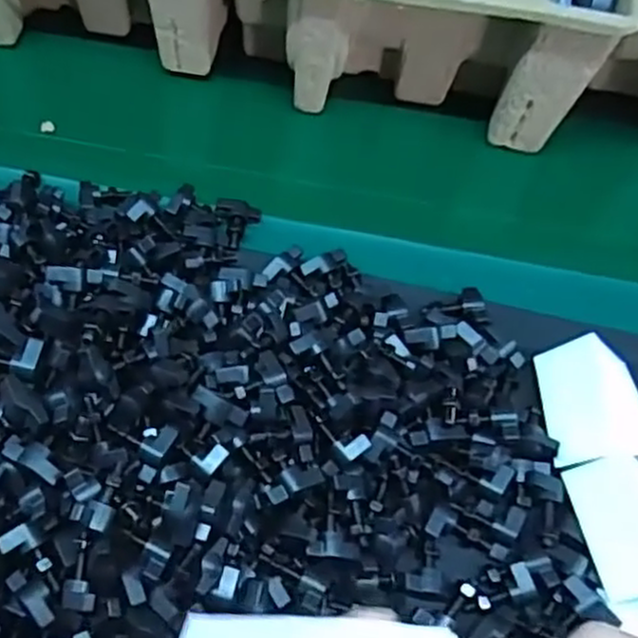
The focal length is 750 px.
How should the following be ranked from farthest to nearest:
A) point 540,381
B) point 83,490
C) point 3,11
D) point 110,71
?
point 110,71, point 3,11, point 540,381, point 83,490

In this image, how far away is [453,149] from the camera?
53.1 centimetres

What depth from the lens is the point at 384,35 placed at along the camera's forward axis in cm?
47.2

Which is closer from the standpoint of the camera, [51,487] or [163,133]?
[51,487]

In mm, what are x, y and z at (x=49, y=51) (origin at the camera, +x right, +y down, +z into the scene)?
(-194, -192, 521)

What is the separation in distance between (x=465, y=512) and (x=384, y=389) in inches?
2.65

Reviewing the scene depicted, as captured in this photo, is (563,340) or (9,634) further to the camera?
(563,340)

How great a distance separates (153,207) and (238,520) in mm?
189

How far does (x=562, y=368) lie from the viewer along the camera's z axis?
0.39m

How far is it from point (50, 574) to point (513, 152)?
15.22 inches

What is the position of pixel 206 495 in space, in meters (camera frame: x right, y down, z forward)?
(-0.048, 0.075, 0.314)

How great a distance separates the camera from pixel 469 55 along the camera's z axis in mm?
472

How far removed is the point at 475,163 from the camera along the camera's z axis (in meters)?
0.53

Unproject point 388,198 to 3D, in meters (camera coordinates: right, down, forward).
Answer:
(0.047, -0.086, 0.557)

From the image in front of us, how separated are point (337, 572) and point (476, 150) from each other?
30.8cm

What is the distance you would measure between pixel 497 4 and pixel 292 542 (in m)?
0.29

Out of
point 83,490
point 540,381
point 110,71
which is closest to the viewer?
point 83,490

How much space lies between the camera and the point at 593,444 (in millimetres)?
371

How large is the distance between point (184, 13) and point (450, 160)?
7.99 inches

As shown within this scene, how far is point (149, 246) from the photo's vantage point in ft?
1.31

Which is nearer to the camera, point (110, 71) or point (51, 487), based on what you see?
point (51, 487)

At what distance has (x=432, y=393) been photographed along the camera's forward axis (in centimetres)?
37.3

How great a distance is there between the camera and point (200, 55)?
48.2cm
